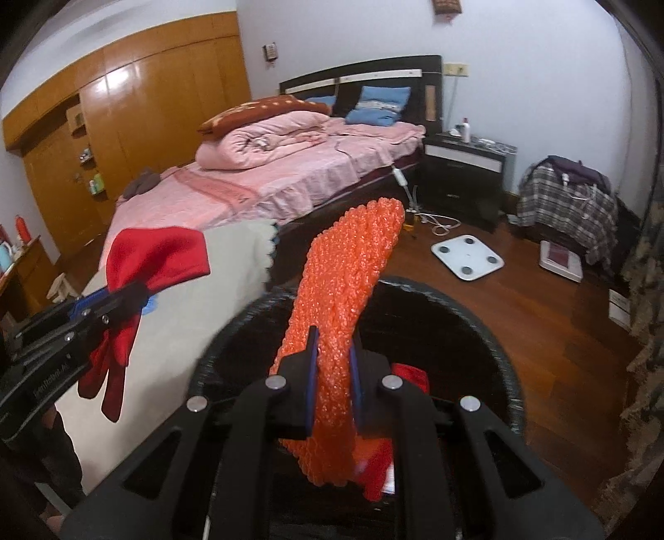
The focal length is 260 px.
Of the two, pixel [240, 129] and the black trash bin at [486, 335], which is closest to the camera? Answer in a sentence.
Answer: It's the black trash bin at [486, 335].
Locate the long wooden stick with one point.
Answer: I can't tell, because I don't see any long wooden stick.
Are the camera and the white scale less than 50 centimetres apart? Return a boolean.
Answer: False
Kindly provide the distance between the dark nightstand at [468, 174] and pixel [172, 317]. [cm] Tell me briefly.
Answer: Straight line: 139.2 centimetres.
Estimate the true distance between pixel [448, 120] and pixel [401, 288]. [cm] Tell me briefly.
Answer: ~161.2 centimetres
